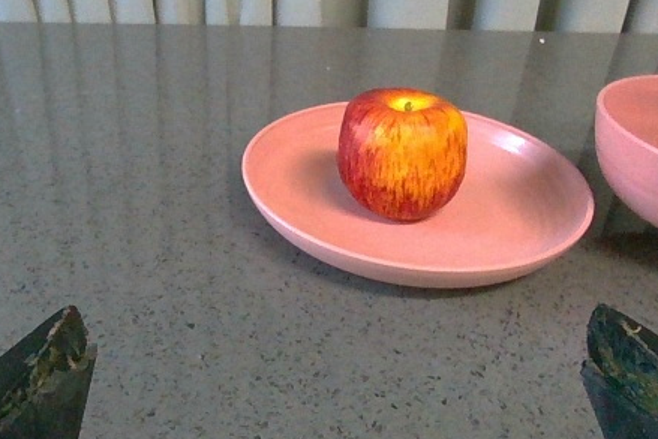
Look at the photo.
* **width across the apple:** 66 millimetres
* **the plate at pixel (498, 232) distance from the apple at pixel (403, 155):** 78 millimetres
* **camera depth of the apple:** 299 millimetres
